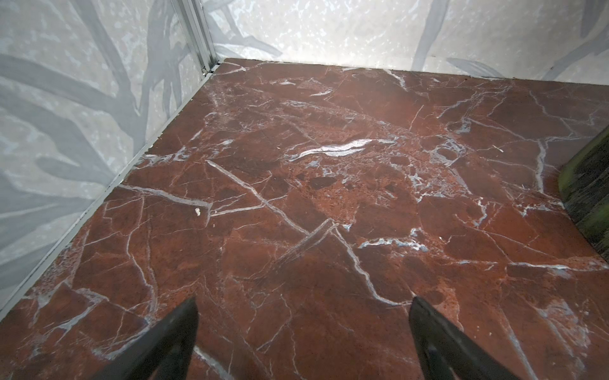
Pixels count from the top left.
Compare pixel (x=128, y=103) with pixel (x=133, y=367): which one is closer to the camera?
A. pixel (x=128, y=103)
B. pixel (x=133, y=367)
B
Compare pixel (x=514, y=277) with pixel (x=522, y=359): which one is closer to the camera?
A. pixel (x=522, y=359)
B. pixel (x=514, y=277)
A
Compare pixel (x=115, y=352) with pixel (x=494, y=82): which one is closer to the camera?
A. pixel (x=494, y=82)
B. pixel (x=115, y=352)
B
